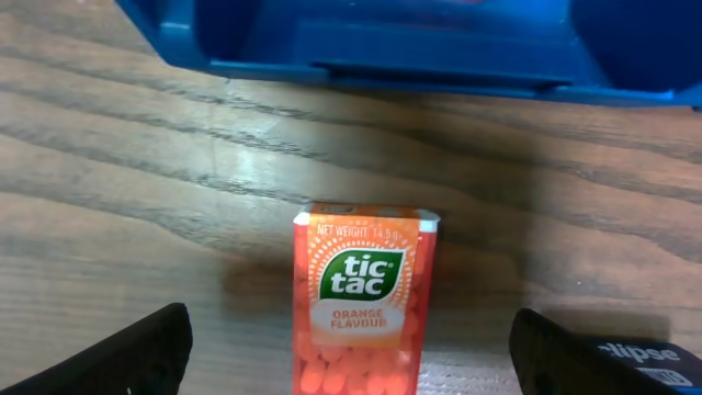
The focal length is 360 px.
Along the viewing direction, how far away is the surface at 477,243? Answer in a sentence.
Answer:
The camera is 11.0 cm from the surface at 477,243.
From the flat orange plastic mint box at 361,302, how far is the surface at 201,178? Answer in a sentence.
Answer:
The distance is about 6.0 cm.
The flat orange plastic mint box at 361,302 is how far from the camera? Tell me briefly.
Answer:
Roughly 9.7 cm.
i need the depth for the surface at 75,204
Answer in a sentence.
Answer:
The camera is 10.9 cm from the surface at 75,204.
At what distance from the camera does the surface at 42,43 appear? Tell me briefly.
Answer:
Estimated at 10.2 cm.
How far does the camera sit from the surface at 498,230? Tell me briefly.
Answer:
Approximately 10.9 cm.
